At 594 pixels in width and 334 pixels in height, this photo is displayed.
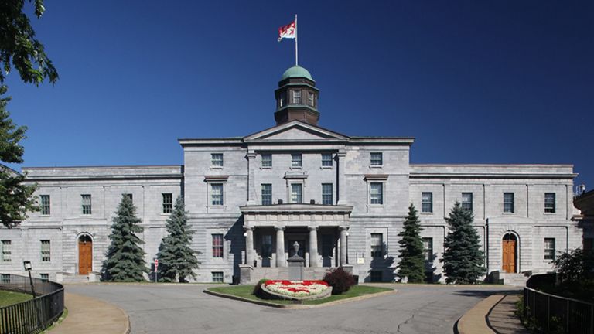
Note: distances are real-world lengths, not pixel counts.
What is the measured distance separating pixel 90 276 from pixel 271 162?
1924 centimetres

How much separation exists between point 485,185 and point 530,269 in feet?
30.1

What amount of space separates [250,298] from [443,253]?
2412 cm

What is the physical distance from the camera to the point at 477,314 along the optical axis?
18562 millimetres

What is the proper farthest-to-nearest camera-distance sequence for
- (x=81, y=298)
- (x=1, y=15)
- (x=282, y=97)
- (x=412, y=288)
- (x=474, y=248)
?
(x=282, y=97)
(x=474, y=248)
(x=412, y=288)
(x=81, y=298)
(x=1, y=15)

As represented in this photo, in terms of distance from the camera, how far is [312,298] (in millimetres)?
23844

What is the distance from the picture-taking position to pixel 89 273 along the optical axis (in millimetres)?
40375

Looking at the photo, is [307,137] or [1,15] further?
[307,137]

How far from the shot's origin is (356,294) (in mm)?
26797

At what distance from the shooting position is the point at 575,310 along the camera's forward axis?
12781mm

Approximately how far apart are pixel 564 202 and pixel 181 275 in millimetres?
37874

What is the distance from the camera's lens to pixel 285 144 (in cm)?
4356

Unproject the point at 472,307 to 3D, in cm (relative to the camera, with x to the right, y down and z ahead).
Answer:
(861, 690, 2197)

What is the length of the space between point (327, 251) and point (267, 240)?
19.1 feet

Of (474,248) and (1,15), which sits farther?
(474,248)

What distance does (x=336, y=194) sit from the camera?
43188 millimetres

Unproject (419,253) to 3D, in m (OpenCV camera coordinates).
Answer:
(11.01, 7.81, 40.16)

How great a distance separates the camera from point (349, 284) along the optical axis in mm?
27719

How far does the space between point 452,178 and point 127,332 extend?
3659 cm

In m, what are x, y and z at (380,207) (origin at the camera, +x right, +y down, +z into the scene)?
(8.12, 3.93, 43.28)

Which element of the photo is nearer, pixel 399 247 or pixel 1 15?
pixel 1 15

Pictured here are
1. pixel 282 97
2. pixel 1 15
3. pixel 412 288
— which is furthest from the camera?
pixel 282 97

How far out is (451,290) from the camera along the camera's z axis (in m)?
31.1
